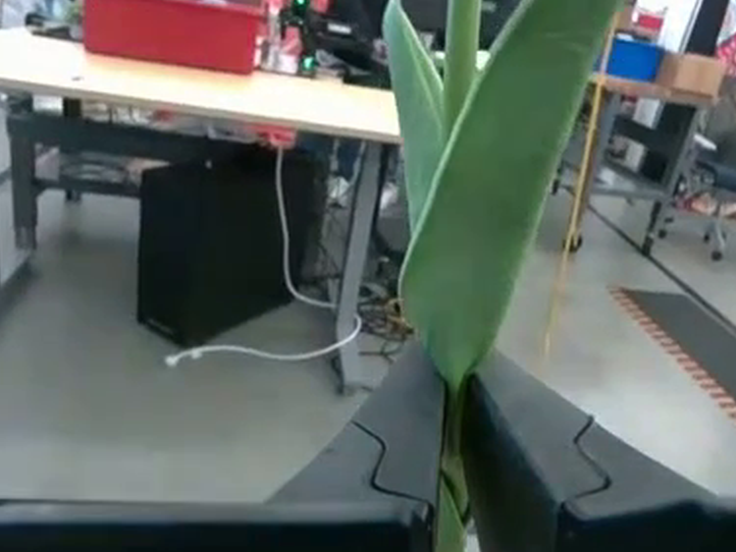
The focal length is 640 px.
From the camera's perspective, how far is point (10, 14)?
4.297m

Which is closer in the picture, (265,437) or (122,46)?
(265,437)

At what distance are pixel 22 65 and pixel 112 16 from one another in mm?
396

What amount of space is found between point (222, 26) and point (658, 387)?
6.812ft

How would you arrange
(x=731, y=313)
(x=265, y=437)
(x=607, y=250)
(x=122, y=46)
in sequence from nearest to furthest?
(x=265, y=437) < (x=122, y=46) < (x=731, y=313) < (x=607, y=250)

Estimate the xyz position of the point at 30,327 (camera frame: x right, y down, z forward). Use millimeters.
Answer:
(-1106, 167, 2154)

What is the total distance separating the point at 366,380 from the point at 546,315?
43.15 inches

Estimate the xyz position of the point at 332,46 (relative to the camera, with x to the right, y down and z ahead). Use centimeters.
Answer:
(-14.7, -97.7, 270.8)

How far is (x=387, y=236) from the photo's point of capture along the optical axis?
3.105 m

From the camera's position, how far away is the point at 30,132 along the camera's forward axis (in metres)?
2.462

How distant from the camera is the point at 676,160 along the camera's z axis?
12.691ft

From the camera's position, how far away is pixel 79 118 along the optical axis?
8.000 feet

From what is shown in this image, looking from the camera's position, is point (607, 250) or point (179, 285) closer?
point (179, 285)

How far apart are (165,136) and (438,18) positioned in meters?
1.237

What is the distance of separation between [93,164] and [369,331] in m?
1.433

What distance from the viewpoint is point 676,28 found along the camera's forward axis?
4.602 meters

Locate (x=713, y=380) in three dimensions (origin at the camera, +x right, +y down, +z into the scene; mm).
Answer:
(1449, 435, 2599)

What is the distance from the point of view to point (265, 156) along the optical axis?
2.222m

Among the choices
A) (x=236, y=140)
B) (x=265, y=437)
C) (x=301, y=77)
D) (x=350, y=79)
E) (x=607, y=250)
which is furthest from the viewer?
(x=607, y=250)

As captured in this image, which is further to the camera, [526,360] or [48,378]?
[526,360]

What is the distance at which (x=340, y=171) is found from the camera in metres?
2.929

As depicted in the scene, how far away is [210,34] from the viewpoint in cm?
207.6

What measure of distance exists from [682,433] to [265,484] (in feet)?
4.819
